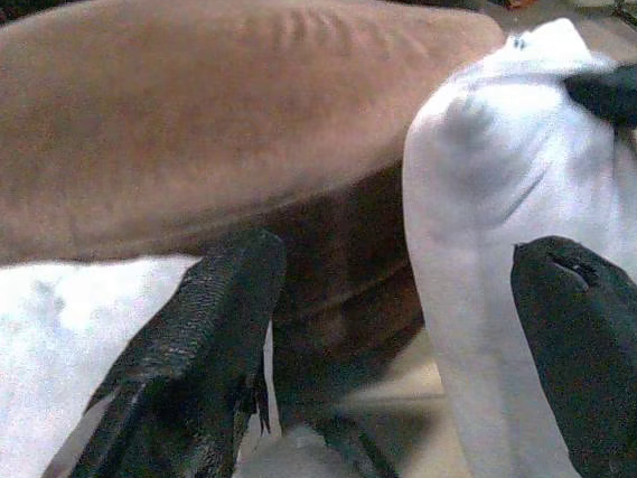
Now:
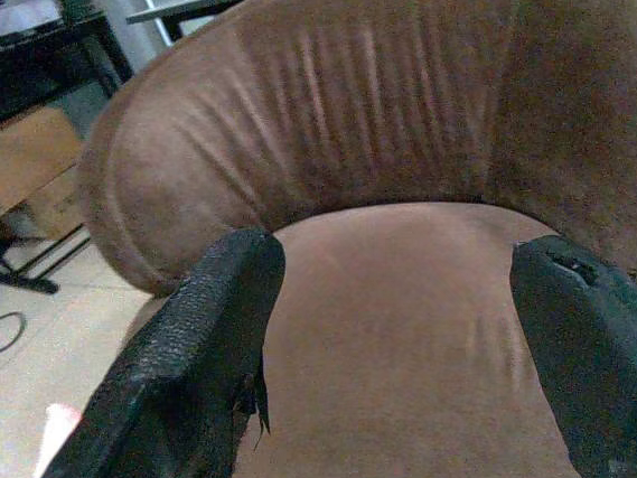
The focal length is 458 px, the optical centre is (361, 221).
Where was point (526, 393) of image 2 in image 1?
[301, 53]
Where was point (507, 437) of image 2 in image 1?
[280, 81]
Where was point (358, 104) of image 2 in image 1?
out of view
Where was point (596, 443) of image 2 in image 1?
on the gripper
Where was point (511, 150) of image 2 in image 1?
out of view
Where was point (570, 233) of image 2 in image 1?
out of view
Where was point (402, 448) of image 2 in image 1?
[162, 105]
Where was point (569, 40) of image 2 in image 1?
out of view
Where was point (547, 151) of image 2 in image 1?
out of view
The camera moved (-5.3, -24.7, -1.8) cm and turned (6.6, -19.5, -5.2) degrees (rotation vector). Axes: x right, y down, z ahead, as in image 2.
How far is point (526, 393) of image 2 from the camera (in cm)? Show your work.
Same point in image 1: (301, 53)
Lens distortion: small
Without the rotation = (301, 53) rotated by (-6.6, 19.5, 5.2) degrees = (471, 111)
Disparity in y = 111 - 393 = -282 px
Pixels from centre = 111 - 221 = -110 px
Depth = (focal length * move down - pixels from centre * move ahead) / disparity = (458 * (-24.7) - (-110) * (-1.8)) / (-282) = (-11312.6 - 198) / (-282) = -11510.6 / (-282) = 40.8 cm
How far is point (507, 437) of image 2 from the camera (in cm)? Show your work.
Same point in image 1: (280, 81)
Lens distortion: small
Without the rotation = (280, 81) rotated by (-6.6, 19.5, 5.2) degrees = (448, 138)
Disparity in y = 138 - 437 = -299 px
Pixels from centre = 138 - 221 = -83 px
Depth = (focal length * move down - pixels from centre * move ahead) / disparity = (458 * (-24.7) - (-83) * (-1.8)) / (-299) = (-11312.6 - 149.4) / (-299) = -11462 / (-299) = 38.3 cm
